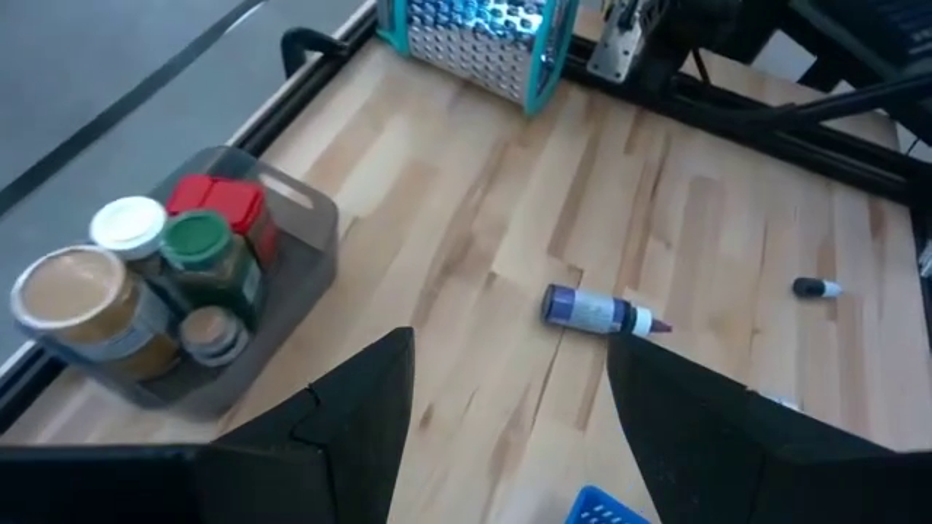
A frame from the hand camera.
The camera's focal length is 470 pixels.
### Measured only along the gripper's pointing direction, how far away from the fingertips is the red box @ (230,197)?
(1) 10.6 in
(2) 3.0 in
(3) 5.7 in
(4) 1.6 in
1

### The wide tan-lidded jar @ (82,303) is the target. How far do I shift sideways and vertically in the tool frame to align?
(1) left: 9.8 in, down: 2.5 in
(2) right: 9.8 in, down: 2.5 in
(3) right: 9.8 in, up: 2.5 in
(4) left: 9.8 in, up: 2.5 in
1

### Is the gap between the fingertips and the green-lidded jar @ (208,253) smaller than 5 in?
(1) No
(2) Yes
1

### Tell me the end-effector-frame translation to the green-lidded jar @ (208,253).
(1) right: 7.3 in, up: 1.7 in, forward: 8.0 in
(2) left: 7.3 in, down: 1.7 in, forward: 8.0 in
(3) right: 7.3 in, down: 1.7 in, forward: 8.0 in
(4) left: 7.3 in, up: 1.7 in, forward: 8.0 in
2

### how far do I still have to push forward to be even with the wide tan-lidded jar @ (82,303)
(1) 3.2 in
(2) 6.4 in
2

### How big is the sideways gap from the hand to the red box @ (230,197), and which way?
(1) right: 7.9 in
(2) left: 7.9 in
2

